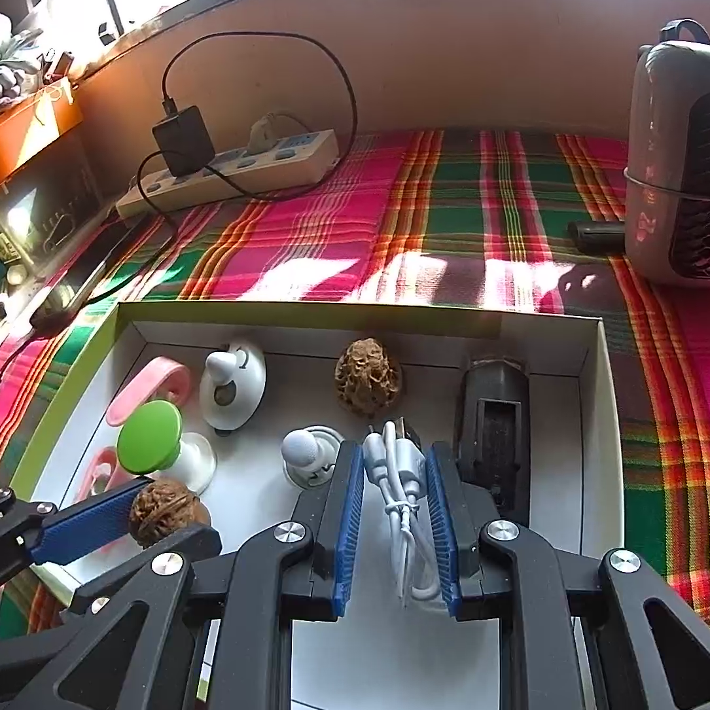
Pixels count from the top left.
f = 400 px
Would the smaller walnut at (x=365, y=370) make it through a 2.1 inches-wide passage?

Yes

